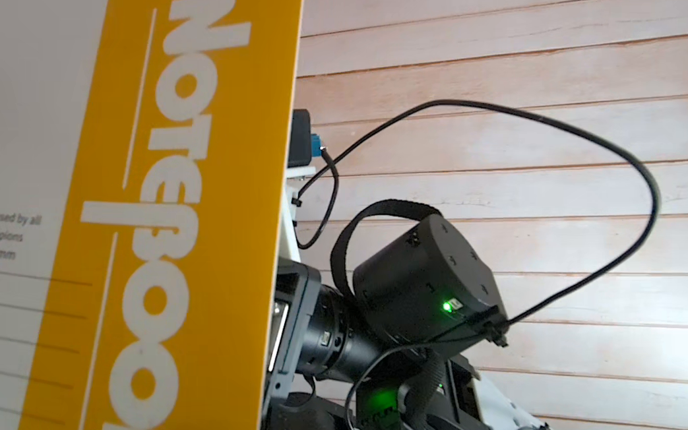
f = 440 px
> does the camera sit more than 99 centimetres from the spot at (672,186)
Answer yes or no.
no
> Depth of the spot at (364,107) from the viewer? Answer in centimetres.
63.8 centimetres
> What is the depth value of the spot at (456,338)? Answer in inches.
10.9 inches
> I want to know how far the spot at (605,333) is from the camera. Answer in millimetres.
697 millimetres
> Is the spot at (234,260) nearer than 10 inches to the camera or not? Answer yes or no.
yes
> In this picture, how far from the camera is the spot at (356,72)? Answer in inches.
24.7 inches
